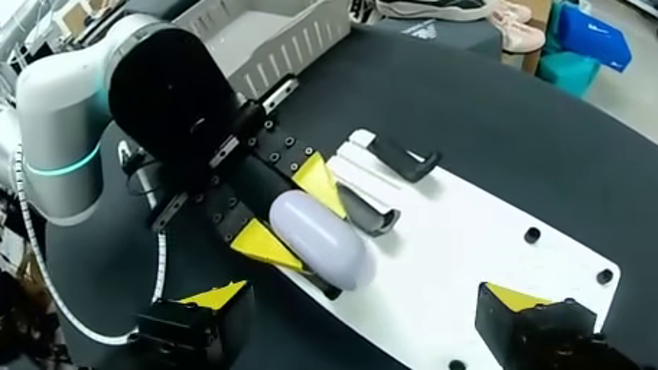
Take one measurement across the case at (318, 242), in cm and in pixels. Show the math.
Actual size ≈ 2.3 cm
Opposite edges: (301, 260), (341, 220)
Apparent size = √((341 − 301)² + (260 − 220)²) = 57 px
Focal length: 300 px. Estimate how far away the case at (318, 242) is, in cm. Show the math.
Depth = focal length × actual size / apparent size = 300 × 2.3 / 57 = 12.1 cm
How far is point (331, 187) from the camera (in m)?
0.143
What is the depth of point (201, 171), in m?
0.158
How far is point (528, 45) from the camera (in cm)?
68.1
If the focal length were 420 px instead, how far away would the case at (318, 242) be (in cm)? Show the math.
Depth = focal length × actual size / apparent size = 420 × 2.3 / 57 = 16.9 cm
